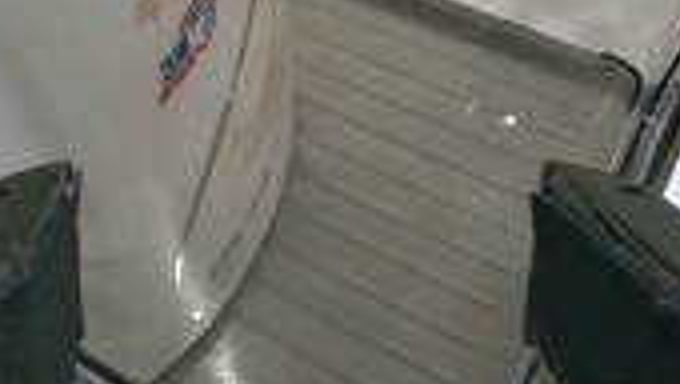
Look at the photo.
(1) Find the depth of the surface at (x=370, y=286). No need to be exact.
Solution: roughly 20 cm
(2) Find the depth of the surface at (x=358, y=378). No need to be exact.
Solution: roughly 19 cm
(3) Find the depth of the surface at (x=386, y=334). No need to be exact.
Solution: roughly 20 cm
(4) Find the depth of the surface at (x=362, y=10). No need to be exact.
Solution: roughly 24 cm
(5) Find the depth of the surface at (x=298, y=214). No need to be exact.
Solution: roughly 21 cm
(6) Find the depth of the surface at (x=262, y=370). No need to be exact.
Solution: roughly 19 cm
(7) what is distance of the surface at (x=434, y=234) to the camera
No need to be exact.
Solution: roughly 21 cm
